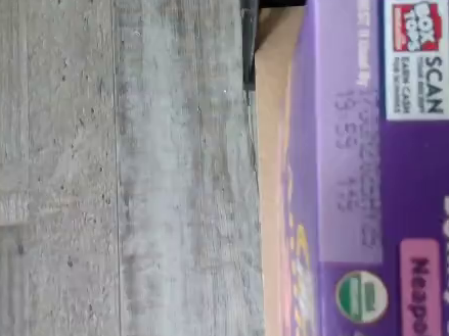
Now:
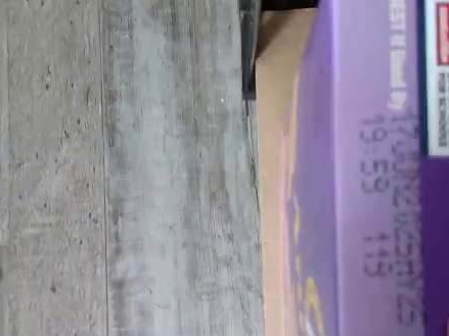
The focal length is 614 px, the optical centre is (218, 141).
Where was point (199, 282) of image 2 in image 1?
[204, 257]
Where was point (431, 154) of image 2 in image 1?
[388, 119]
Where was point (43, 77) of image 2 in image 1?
[60, 69]
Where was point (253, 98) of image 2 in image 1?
[252, 89]
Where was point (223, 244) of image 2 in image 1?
[225, 223]
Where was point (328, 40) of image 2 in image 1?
[312, 33]
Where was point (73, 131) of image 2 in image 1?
[87, 119]
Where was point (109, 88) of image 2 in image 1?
[121, 80]
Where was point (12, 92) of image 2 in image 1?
[31, 83]
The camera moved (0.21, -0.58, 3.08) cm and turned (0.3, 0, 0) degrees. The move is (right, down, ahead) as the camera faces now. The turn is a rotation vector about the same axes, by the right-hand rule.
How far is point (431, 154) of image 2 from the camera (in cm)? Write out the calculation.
In image 1: (388, 119)
Lens distortion: small
Without the rotation = (388, 119) rotated by (-0.3, 0, 0) degrees = (388, 122)
Shift in x = 388 - 431 = -43 px
Pixels from centre = 388 - 218 = 170 px
Depth = (focal length * move right - pixels from centre * move ahead) / shift = (614 * 0.21 - 170 * 3.08) / (-43) = (128.94 - 523.6) / (-43) = -394.66 / (-43) = 9.2 cm
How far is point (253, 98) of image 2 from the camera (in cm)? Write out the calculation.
In image 1: (252, 89)
Lens distortion: small
Without the rotation = (252, 89) rotated by (-0.3, 0, 0) degrees = (252, 92)
Shift in y = 92 - 98 = -6 px, too small to triangulate
Depth: about 36.4 cm
